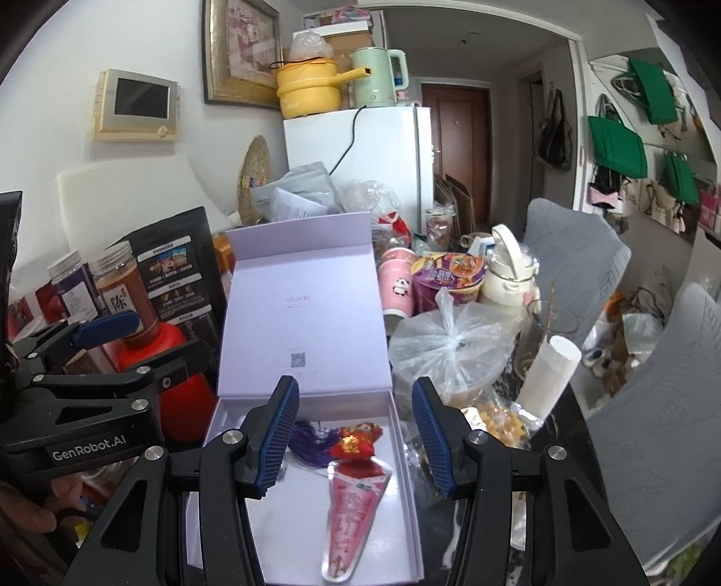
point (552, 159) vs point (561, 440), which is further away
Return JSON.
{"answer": "point (552, 159)"}

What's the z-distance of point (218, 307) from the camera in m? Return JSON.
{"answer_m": 0.370}

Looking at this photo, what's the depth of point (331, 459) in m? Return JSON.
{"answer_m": 0.283}

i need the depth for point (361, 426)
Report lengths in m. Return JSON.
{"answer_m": 0.298}

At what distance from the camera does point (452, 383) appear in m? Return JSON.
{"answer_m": 0.273}

